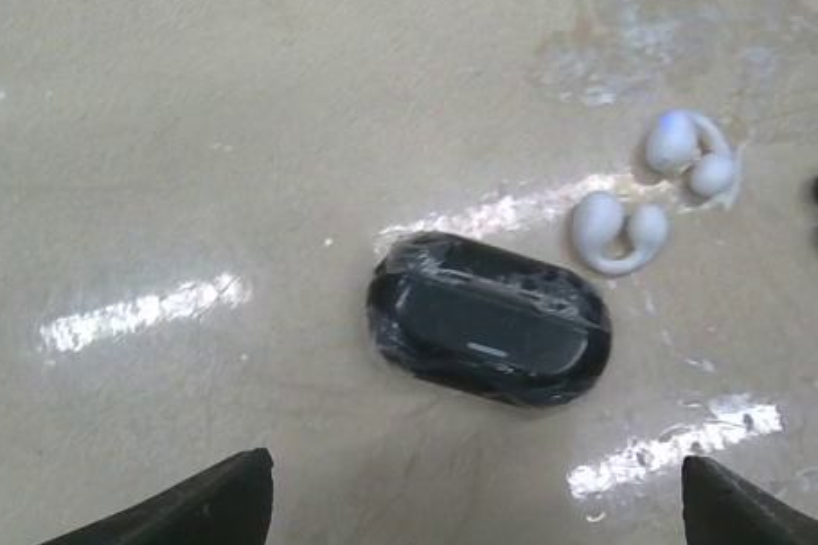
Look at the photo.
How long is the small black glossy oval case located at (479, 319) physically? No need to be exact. 0.07 meters
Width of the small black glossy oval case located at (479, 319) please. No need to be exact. 0.04 meters
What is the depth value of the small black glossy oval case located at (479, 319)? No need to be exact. 0.18 meters
